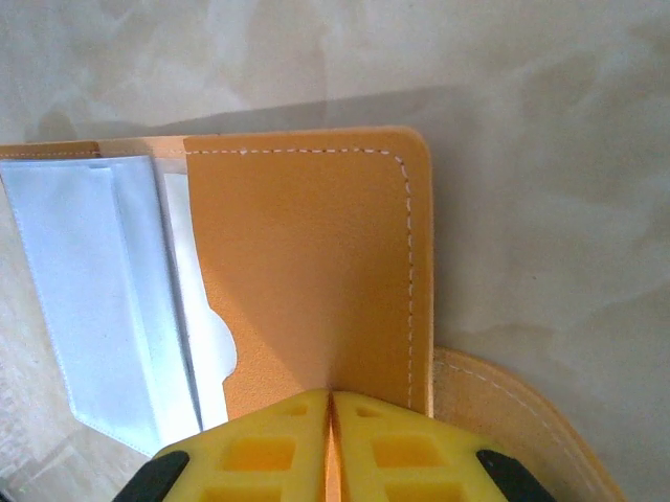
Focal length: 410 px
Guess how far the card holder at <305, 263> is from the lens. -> It's roughly 82 mm from the lens.
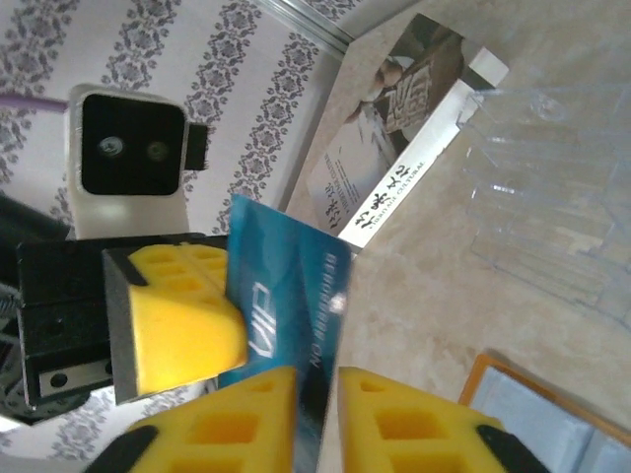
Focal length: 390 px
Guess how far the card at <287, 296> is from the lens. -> It's roughly 98 mm from the lens.
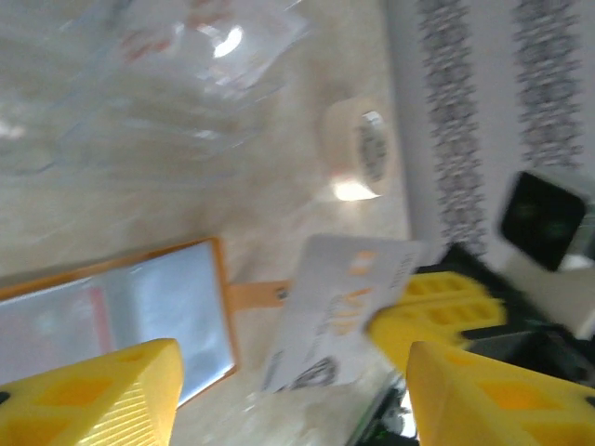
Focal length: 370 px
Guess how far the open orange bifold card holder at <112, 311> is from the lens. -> It's roughly 195 mm from the lens.
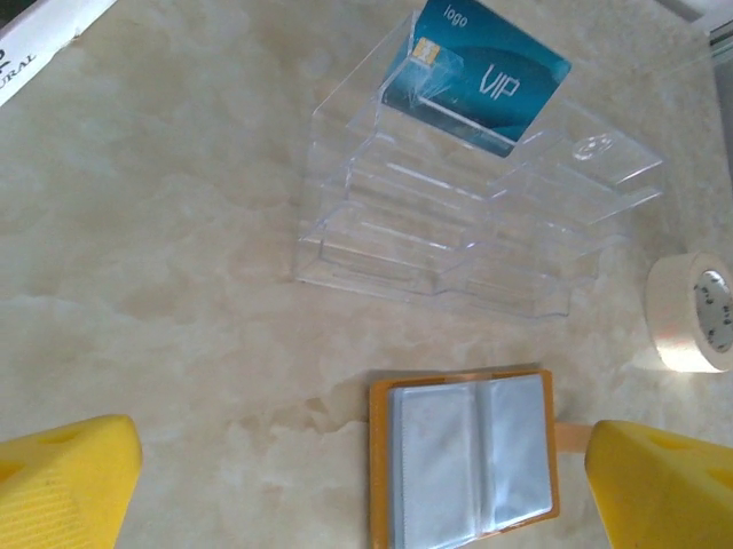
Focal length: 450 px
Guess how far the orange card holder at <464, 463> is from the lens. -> It's roughly 278 mm from the lens.
